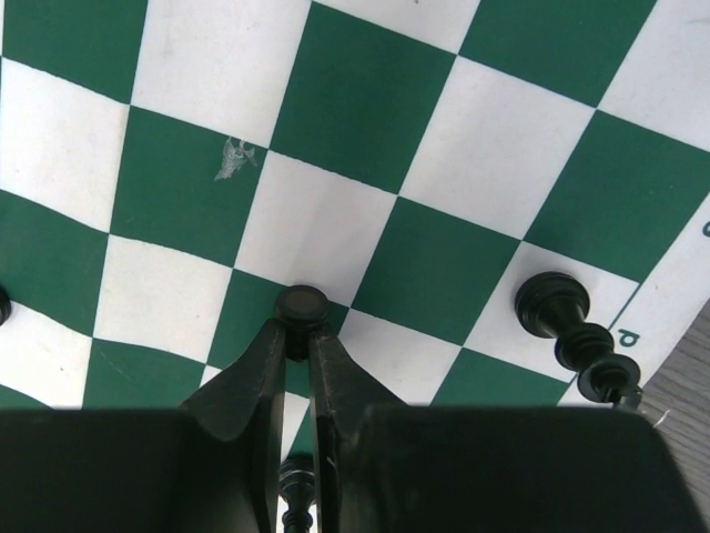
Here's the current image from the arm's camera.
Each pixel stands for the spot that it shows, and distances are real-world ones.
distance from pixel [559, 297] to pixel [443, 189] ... 4.3 centimetres
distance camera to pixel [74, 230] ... 13.4 centimetres
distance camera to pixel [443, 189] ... 13.1 centimetres
